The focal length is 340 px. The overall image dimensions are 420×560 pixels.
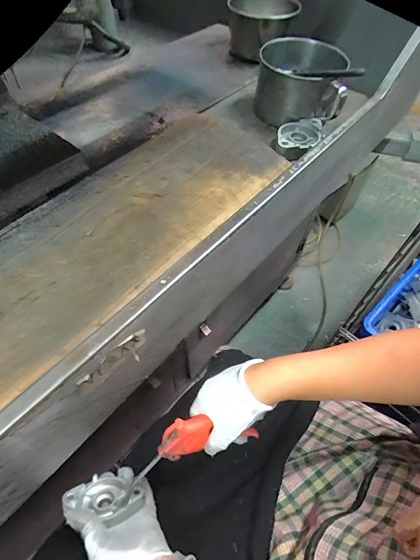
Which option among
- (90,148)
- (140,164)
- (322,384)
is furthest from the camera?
(90,148)

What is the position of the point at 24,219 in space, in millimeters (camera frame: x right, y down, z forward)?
(-221, -72, 401)

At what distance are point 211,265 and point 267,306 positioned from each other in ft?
3.275

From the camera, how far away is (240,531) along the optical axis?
0.411 meters

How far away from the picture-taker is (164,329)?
1.257 ft

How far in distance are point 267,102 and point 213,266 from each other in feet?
1.026

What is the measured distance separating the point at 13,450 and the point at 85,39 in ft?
3.516

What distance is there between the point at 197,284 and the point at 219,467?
0.962ft

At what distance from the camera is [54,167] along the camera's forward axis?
1.364 ft

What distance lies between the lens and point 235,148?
0.483m

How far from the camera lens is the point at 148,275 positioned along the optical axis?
35.9 centimetres

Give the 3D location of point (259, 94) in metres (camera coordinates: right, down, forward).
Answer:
(0.079, -0.294, 0.534)

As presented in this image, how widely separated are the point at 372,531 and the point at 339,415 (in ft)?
0.609

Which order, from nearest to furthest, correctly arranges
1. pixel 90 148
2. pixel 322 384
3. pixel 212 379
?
pixel 322 384, pixel 212 379, pixel 90 148

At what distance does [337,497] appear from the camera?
39.9 cm

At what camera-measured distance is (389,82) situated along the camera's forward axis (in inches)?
20.32

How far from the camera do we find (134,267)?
1.193 feet

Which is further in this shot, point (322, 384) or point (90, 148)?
point (90, 148)

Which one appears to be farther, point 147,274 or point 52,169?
point 52,169

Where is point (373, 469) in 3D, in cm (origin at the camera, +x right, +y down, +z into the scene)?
(19.4, 22.5, 39.9)

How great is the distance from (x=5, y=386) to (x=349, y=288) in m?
1.285

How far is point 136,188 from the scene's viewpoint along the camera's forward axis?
425mm

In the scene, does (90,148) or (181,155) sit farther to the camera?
(90,148)
